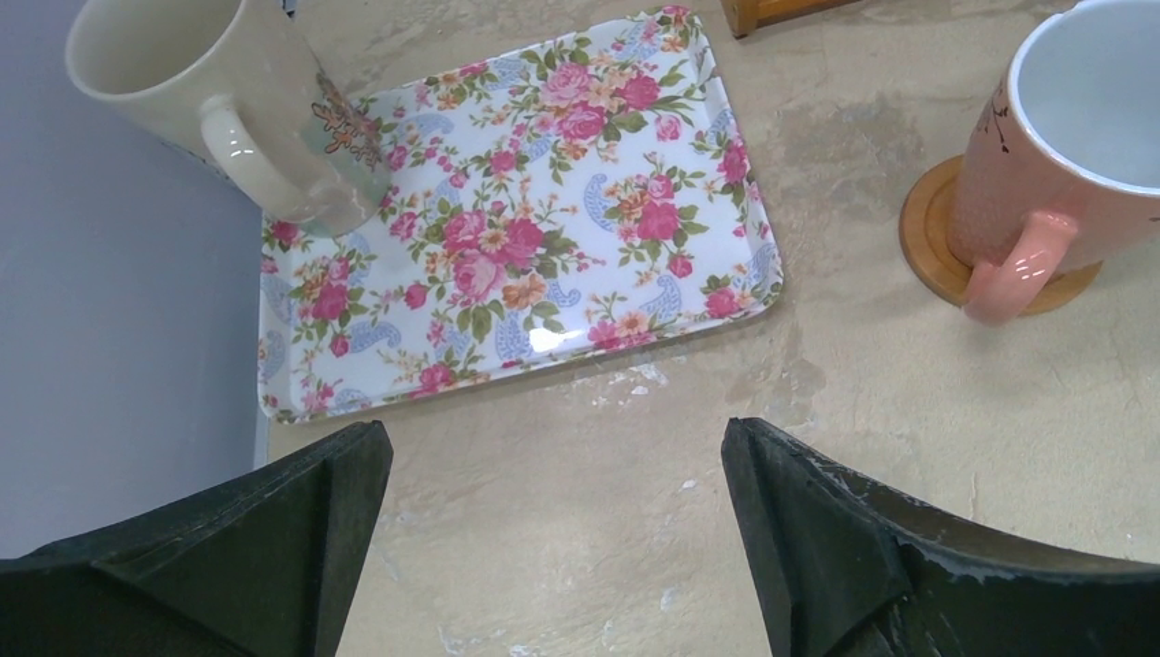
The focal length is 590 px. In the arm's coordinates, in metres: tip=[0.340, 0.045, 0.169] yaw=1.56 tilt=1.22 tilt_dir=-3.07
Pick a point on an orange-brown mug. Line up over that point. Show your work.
Orange-brown mug: at (1056, 195)
Where the gripper would land: (638, 499)
Gap right in the picture ≈ 0.160 m
Gap up in the picture ≈ 0.087 m
Picture right, in the arm's axes = (cos(yaw), sin(yaw)) = (cos(1.56), sin(1.56)) = (0.011, 1.000)
Picture up, in the arm's axes = (-sin(yaw), cos(yaw)) = (-1.000, 0.011)
Move = gap right * picture right + gap up * picture up = 0.160 * (0.011, 1.000) + 0.087 * (-1.000, 0.011) = (-0.085, 0.161) m
Goal = tip + move = (0.340, 0.045) + (-0.085, 0.161) = (0.255, 0.206) m
Distance to move = sqrt((-0.085)^2 + 0.161^2) = 0.182 m
Lined up before the move (within 0.02 m)? 0.182 >= 0.02, so no
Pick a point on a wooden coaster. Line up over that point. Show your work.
Wooden coaster: at (924, 225)
Where the gripper would land: (638, 499)
Gap right in the picture ≈ 0.151 m
Gap up in the picture ≈ 0.130 m
Picture right, in the arm's axes = (cos(yaw), sin(yaw)) = (cos(1.56), sin(1.56)) = (0.011, 1.000)
Picture up, in the arm's axes = (-sin(yaw), cos(yaw)) = (-1.000, 0.011)
Move = gap right * picture right + gap up * picture up = 0.151 * (0.011, 1.000) + 0.130 * (-1.000, 0.011) = (-0.128, 0.152) m
Goal = tip + move = (0.340, 0.045) + (-0.128, 0.152) = (0.212, 0.197) m
Distance to move = sqrt((-0.128)^2 + 0.152^2) = 0.199 m
Lined up before the move (within 0.02 m)? 0.199 >= 0.02, so no
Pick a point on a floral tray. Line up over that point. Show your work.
Floral tray: at (565, 242)
Where the gripper would land: (638, 499)
Gap right in the picture ≈ -0.037 m
Gap up in the picture ≈ 0.142 m
Picture right, in the arm's axes = (cos(yaw), sin(yaw)) = (cos(1.56), sin(1.56)) = (0.011, 1.000)
Picture up, in the arm's axes = (-sin(yaw), cos(yaw)) = (-1.000, 0.011)
Move = gap right * picture right + gap up * picture up = -0.037 * (0.011, 1.000) + 0.142 * (-1.000, 0.011) = (-0.142, -0.035) m
Goal = tip + move = (0.340, 0.045) + (-0.142, -0.035) = (0.198, 0.010) m
Distance to move = sqrt((-0.142)^2 + (-0.035)^2) = 0.146 m
Lined up before the move (within 0.02 m)? 0.146 >= 0.02, so no
